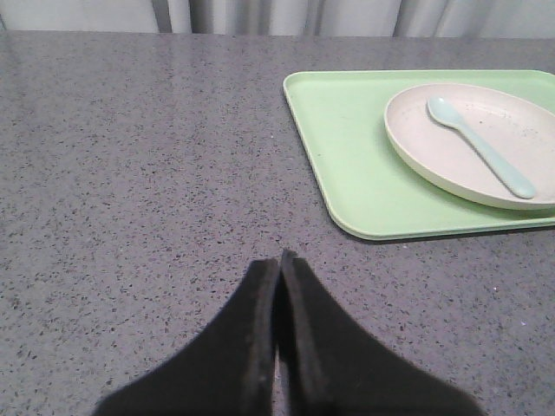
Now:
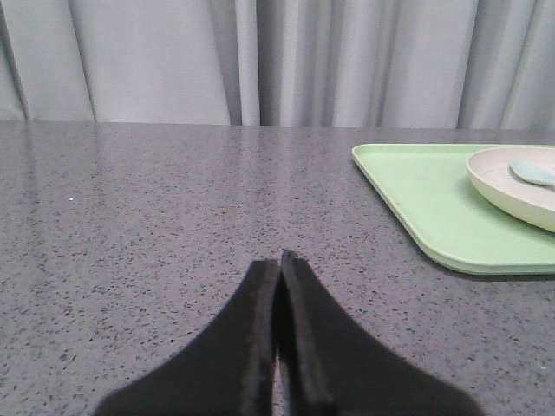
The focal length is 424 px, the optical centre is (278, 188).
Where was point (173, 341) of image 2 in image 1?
[113, 329]
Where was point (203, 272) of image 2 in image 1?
[136, 250]
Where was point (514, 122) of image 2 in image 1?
[450, 27]
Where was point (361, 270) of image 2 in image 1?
[277, 239]
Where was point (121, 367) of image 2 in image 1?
[71, 360]
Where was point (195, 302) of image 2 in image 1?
[130, 286]
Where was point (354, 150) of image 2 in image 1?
[286, 81]
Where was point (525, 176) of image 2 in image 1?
[438, 117]
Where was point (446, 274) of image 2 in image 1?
[347, 238]
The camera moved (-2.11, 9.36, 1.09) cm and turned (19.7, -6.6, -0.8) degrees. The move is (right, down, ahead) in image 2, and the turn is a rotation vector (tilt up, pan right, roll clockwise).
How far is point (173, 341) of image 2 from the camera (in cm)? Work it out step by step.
In image 1: (113, 329)
Lens distortion: small
Corrected for the turn = (113, 329) rotated by (-19.7, 6.6, 0.8) degrees = (138, 507)
Shift in y = 507 − 341 = 166 px
Pixels from centre = 507 − 188 = 319 px
Depth = (focal length × move down − pixels from centre × move ahead) / shift = (424 × 9.36 − 319 × 1.09) / 166 = (3968.64 − 347.71) / 166 = 3620.93 / 166 = 21.8 cm
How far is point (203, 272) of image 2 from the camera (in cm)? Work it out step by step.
In image 1: (136, 250)
Lens distortion: small
Corrected for the turn = (136, 250) rotated by (-19.7, 6.6, 0.8) degrees = (174, 407)
Shift in y = 407 − 272 = 135 px
Pixels from centre = 407 − 188 = 219 px
Depth = (focal length × move down − pixels from centre × move ahead) / shift = (424 × 9.36 − 219 × 1.09) / 135 = (3968.64 − 238.71) / 135 = 3729.93 / 135 = 27.6 cm
